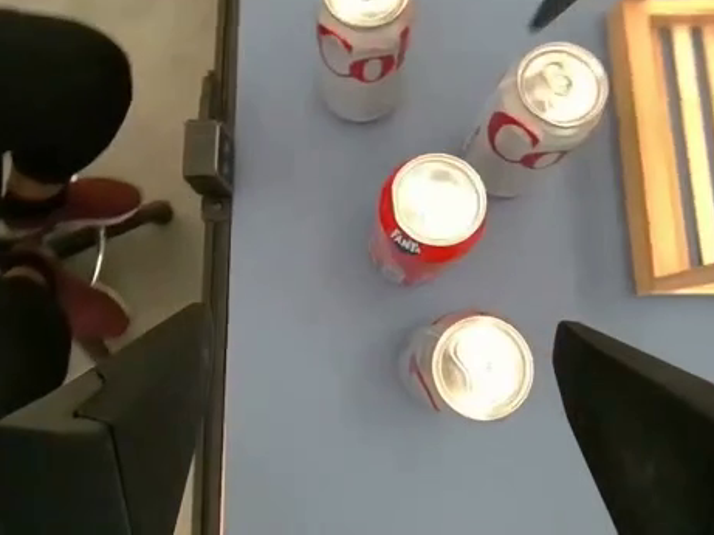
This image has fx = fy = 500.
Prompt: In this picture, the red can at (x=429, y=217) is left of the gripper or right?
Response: right

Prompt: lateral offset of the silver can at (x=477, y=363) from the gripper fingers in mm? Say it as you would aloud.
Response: right fifty-five millimetres

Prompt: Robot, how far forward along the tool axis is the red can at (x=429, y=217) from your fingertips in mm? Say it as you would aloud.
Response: one hundred sixty-six millimetres

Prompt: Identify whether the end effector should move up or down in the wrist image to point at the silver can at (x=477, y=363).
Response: down

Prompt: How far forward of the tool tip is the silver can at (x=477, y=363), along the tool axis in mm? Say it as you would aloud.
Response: one hundred thirty-three millimetres

